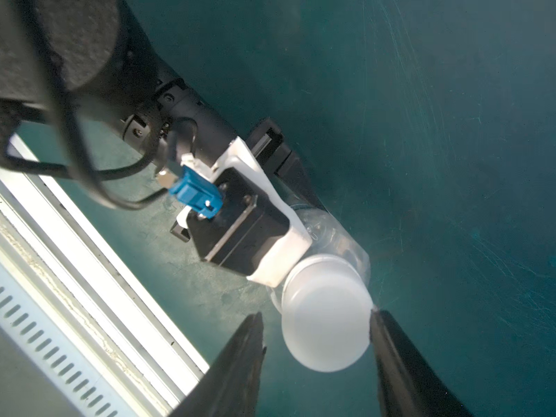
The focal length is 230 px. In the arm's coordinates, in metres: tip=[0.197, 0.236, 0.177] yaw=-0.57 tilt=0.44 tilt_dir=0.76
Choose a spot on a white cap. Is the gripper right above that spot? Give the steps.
White cap: at (325, 314)
Where the gripper would land: (310, 315)
Offset right in the image ≈ 0.007 m
Offset up in the image ≈ 0.001 m
Image right, in the arm's axes = (cos(yaw), sin(yaw)) = (cos(-0.57), sin(-0.57)) = (0.842, -0.540)
Image up, in the arm's axes = (-sin(yaw), cos(yaw)) = (0.540, 0.842)
Move = offset right * image right + offset up * image up = 0.007 * (0.842, -0.540) + 0.001 * (0.540, 0.842) = (0.006, -0.003) m
Target = tip + move = (0.197, 0.236) + (0.006, -0.003) = (0.203, 0.233) m
Distance to move = sqrt(0.006^2 + (-0.003)^2) = 0.007 m
Lined up (within 0.02 m)? 0.007 < 0.02, so yes
